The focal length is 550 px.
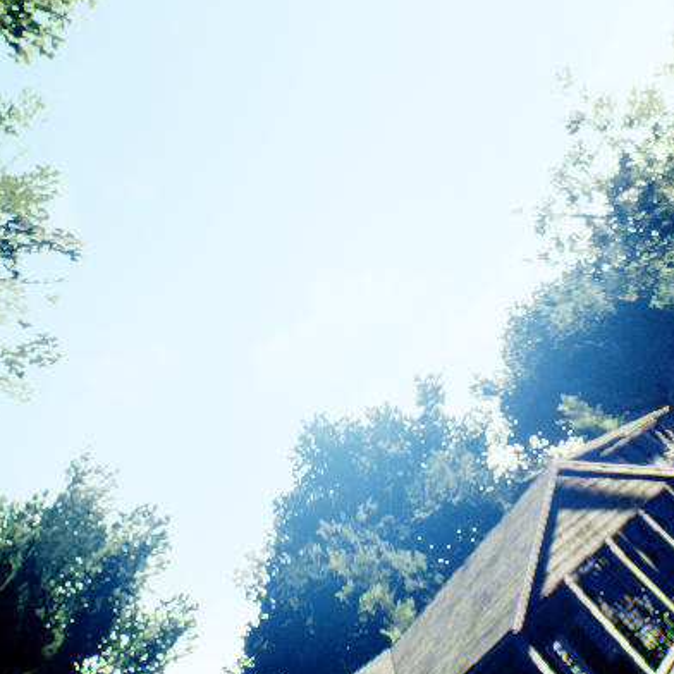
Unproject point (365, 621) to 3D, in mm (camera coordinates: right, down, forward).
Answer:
(1953, 18774, 38178)

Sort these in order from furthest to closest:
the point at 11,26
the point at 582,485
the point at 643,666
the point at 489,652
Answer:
the point at 582,485, the point at 643,666, the point at 489,652, the point at 11,26

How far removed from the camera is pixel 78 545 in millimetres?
39287

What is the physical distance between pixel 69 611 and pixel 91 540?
19.3ft

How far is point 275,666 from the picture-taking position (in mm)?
46736

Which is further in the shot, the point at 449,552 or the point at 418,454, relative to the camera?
the point at 418,454

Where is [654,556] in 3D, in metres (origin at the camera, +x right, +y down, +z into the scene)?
(15.73, 10.73, 27.91)

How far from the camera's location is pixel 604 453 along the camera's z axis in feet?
111

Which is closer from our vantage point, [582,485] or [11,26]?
[11,26]

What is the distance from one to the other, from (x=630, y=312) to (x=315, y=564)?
2325 inches

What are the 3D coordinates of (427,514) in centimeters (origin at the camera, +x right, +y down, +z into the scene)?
(749, 1445, 4638)

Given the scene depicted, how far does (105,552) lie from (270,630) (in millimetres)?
17062

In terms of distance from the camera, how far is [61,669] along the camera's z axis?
38644 millimetres

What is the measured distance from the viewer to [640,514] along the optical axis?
1669 cm

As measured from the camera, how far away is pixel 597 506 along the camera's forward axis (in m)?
16.1

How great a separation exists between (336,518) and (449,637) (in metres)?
36.4

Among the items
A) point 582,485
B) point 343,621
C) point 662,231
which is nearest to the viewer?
point 582,485

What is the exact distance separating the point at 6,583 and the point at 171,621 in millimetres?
11385

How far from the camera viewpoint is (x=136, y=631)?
4002cm

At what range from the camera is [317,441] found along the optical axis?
185 ft

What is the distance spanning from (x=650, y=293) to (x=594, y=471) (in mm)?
69876

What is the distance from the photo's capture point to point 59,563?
38355 millimetres

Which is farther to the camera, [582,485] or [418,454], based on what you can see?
[418,454]
